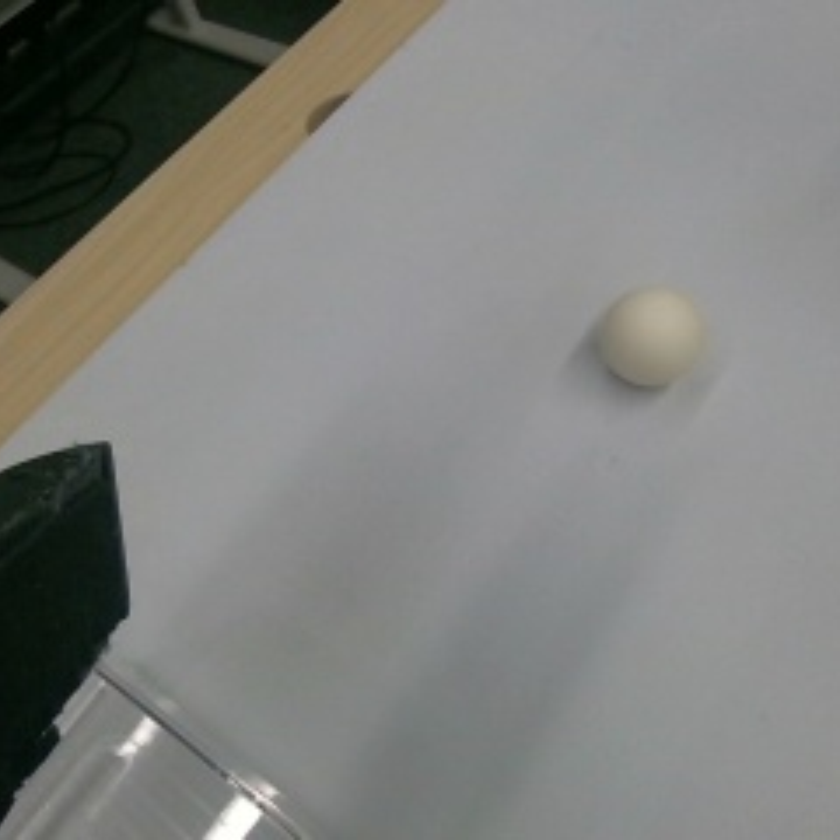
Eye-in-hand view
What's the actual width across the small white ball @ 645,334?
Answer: ~4.2 centimetres
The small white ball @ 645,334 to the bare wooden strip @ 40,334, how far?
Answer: ~33.0 centimetres
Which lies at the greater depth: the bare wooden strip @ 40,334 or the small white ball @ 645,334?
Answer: the bare wooden strip
